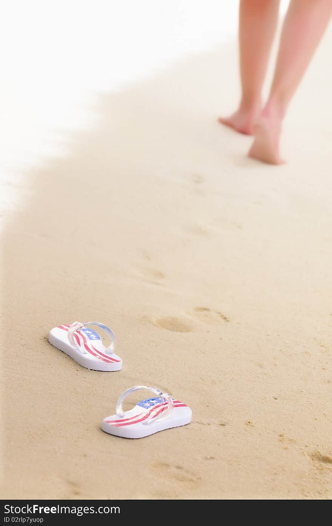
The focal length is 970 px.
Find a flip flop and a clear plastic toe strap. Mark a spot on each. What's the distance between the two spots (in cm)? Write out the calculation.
Flip flop: at (146, 415), depth ~ 231.1 cm
Clear plastic toe strap: at (153, 413), depth ~ 231.6 cm
Gap across the image ~ 1.6 cm
Depth gap = 231.6 - 231.1 = 0.5 cm
Straight-line distance = sqrt(gap across the image**2 + depth gap**2) = sqrt(1.6**2 + 0.5**2) = 1.7 cm
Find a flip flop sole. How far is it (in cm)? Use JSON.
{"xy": [89, 348], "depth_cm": 252.3}
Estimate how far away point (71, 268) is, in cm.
297.3
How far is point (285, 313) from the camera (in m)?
2.926
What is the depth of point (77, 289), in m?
2.866
